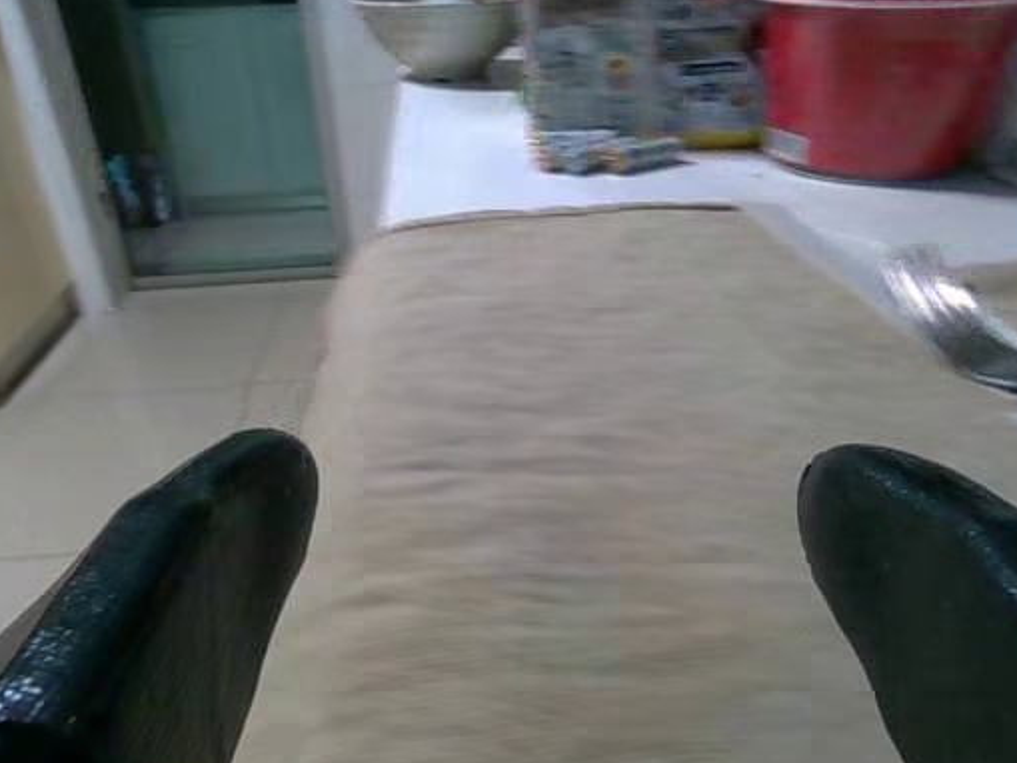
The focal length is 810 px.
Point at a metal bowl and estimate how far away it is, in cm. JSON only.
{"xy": [444, 42], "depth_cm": 65.2}
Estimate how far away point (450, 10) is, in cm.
62.6
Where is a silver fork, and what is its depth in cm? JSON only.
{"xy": [952, 318], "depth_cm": 26.5}
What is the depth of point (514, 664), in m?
0.149
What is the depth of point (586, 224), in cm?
36.2
